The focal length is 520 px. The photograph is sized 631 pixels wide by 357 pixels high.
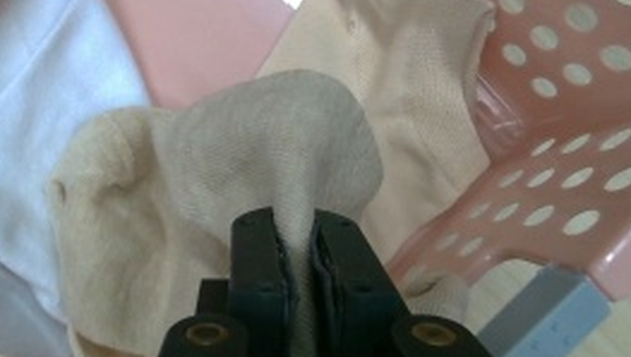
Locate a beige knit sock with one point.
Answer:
(241, 173)

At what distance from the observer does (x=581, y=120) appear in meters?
0.178

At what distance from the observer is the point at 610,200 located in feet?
0.442

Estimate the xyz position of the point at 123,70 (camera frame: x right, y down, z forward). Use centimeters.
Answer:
(-6.6, -3.7, 17.6)

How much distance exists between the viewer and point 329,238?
0.309ft

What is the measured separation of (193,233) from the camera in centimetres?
14.7

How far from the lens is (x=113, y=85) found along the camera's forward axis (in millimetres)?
174

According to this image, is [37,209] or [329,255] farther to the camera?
[37,209]

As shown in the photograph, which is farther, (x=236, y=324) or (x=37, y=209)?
(x=37, y=209)

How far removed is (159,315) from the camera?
149 millimetres

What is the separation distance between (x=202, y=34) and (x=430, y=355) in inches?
6.00

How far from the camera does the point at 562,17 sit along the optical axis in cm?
16.2

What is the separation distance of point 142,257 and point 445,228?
10.3cm

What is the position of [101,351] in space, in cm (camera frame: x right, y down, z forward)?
(-6.9, 5.6, 15.8)

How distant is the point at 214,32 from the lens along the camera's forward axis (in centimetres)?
18.9

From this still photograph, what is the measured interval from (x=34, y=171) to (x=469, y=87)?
146 mm

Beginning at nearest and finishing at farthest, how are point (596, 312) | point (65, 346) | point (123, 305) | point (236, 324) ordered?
point (236, 324) → point (596, 312) → point (123, 305) → point (65, 346)

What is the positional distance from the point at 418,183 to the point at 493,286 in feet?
0.165
